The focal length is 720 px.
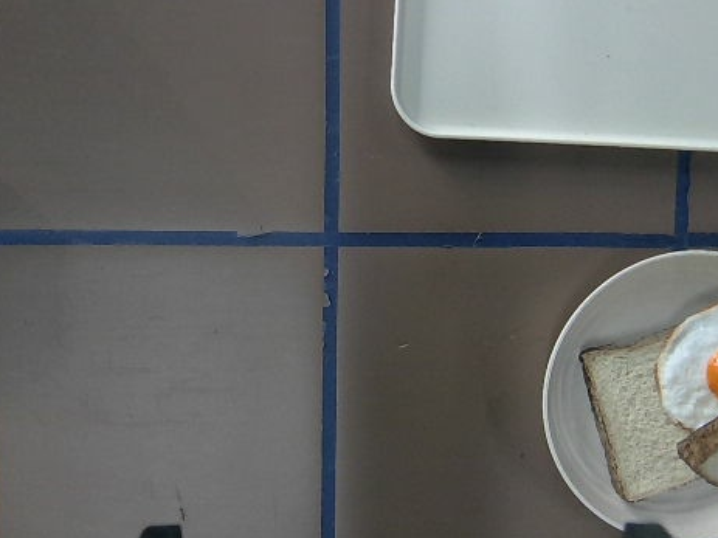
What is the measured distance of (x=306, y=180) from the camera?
0.488m

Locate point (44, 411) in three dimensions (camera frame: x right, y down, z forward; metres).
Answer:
(-0.218, 0.099, 0.490)

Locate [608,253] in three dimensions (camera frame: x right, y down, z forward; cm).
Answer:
(17.2, -1.1, 50.0)

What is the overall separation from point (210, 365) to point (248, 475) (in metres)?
0.082

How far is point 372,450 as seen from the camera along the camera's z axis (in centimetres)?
50.2

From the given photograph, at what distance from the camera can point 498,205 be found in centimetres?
49.4

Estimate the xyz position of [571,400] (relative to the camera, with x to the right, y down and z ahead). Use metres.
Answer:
(0.145, 0.090, 0.495)

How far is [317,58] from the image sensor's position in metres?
0.482

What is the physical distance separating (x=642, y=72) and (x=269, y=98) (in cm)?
25.1

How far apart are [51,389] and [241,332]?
0.448 feet

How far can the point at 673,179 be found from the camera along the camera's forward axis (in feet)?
1.636

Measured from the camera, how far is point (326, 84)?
0.484 meters

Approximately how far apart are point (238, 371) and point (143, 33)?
0.772 feet

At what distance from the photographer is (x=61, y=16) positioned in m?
0.473

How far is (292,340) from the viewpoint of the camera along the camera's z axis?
0.494 meters

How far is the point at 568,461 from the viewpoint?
19.33 inches

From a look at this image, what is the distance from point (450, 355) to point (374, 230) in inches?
4.01

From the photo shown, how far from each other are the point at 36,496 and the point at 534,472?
1.147 feet
